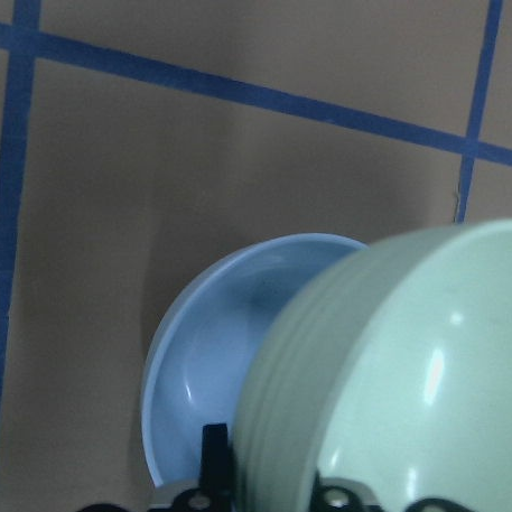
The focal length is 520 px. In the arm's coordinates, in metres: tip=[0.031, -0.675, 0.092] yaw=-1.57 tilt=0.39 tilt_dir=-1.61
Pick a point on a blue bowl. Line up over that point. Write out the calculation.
Blue bowl: pixel (210, 381)
Going straight down, the gripper lands at: (177, 382)
Error right in the image ≈ 0.019 m
Error up in the image ≈ -0.005 m
Image right, in the arm's axes = (cos(yaw), sin(yaw)) = (cos(-1.57), sin(-1.57)) = (0.001, -1.000)
Image up, in the arm's axes = (-sin(yaw), cos(yaw)) = (1.000, 0.001)
Move = error right × image right + error up × image up = 0.019 × (0.001, -1.000) + (-0.005) × (1.000, 0.001) = (-0.005, -0.019) m
Target = tip + move = (0.031, -0.675) + (-0.005, -0.019) = (0.026, -0.694) m
Distance to move = √((-0.005)² + (-0.019)²) = 0.01965 m
Lined up before the move (within 0.02 m)? 0.01965 < 0.02, so yes
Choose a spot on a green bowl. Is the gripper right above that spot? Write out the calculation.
Green bowl: pixel (411, 381)
Going straight down, the gripper lands at: (177, 382)
Error right in the image ≈ 0.088 m
Error up in the image ≈ 0.002 m
Image right, in the arm's axes = (cos(yaw), sin(yaw)) = (cos(-1.57), sin(-1.57)) = (0.001, -1.000)
Image up, in the arm's axes = (-sin(yaw), cos(yaw)) = (1.000, 0.001)
Move = error right × image right + error up × image up = 0.088 × (0.001, -1.000) + 0.002 × (1.000, 0.001) = (0.002, -0.088) m
Target = tip + move = (0.031, -0.675) + (0.002, -0.088) = (0.033, -0.763) m
Distance to move = √(0.002² + (-0.088)²) = 0.088 m
Lined up (within 0.02 m)? 0.088 ≥ 0.02, so no
